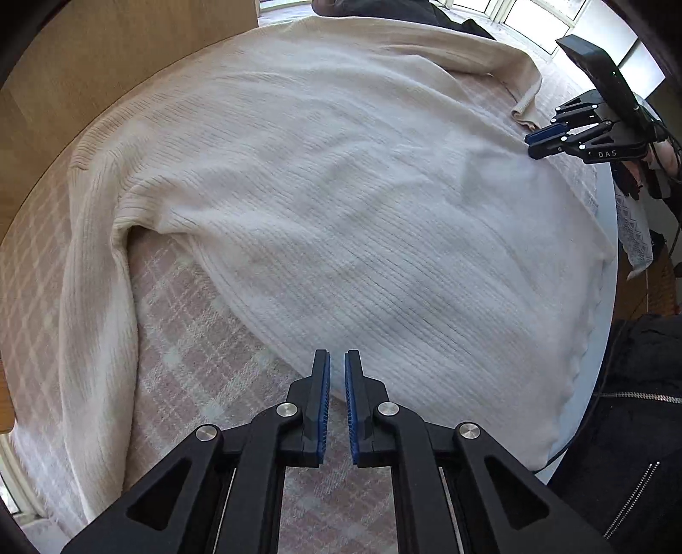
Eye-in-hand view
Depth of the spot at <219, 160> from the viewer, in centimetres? 15.6 centimetres
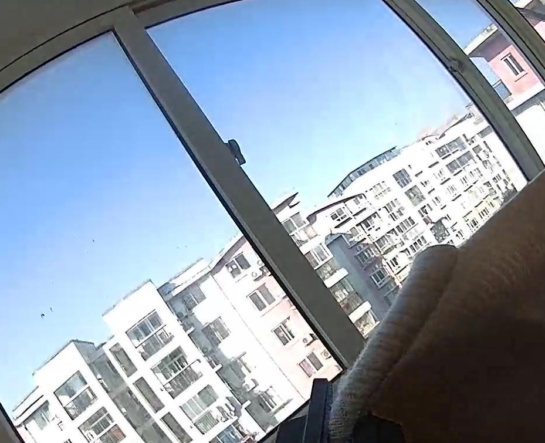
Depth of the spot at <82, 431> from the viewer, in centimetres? 46.7 centimetres
